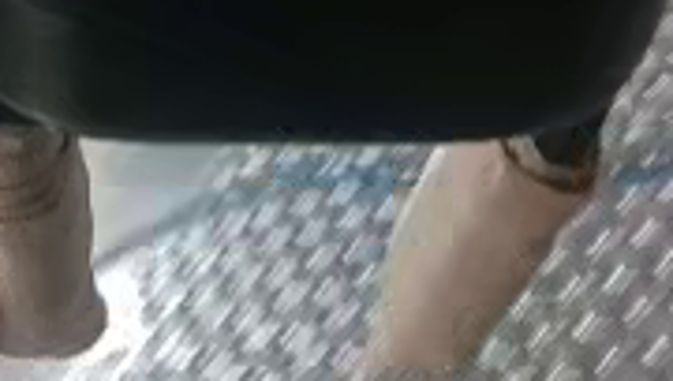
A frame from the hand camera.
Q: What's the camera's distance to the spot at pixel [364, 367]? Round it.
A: That's 35cm.
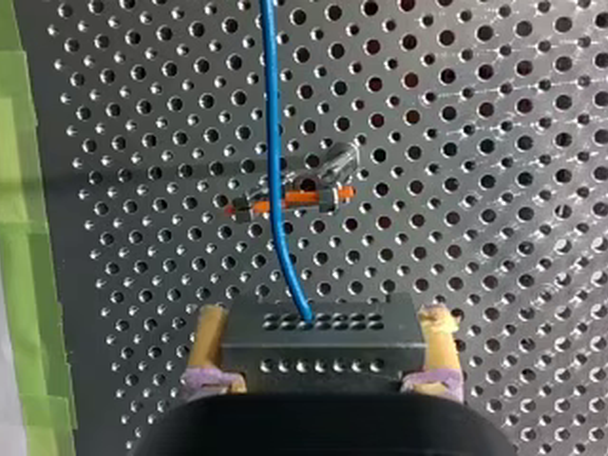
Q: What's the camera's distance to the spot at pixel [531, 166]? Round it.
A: That's 30cm.
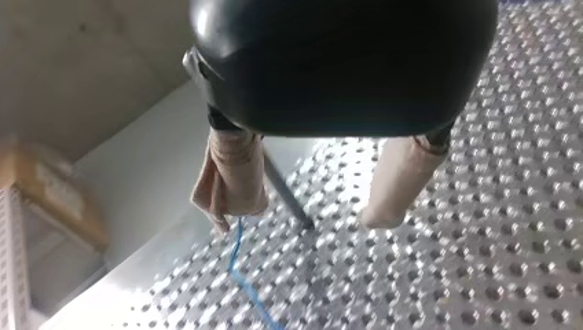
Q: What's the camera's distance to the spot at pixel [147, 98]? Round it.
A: That's 238cm.
